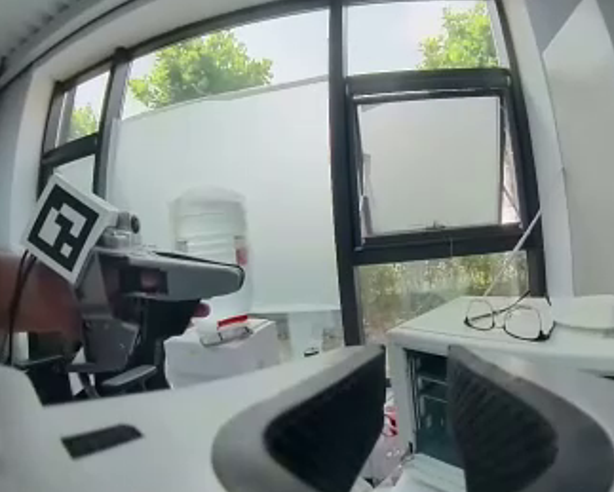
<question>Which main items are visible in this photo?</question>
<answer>The photo shows windows, trees, a large water bottle, a pair of glasses, a white cabinet, and a hand-held device bearing a black-and-white marker.</answer>
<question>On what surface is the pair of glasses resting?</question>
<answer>The pair of glasses is resting on top of a white cabinet.</answer>
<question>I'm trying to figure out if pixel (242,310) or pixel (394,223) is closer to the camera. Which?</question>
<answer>pixel (242,310)</answer>
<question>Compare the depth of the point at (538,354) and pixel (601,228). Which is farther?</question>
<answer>pixel (601,228)</answer>
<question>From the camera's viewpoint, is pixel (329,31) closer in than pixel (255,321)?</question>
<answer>no</answer>
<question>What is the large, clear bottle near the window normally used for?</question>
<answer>Storing and supplying drinking water.</answer>
